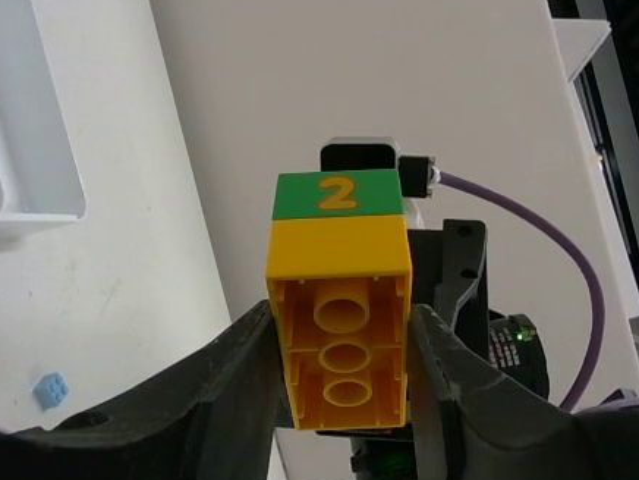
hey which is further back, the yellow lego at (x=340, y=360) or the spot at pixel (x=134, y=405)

yellow lego at (x=340, y=360)

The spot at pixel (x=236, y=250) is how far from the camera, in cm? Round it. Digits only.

83

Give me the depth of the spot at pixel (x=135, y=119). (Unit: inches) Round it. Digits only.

26

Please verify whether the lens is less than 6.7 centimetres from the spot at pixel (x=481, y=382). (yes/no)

no

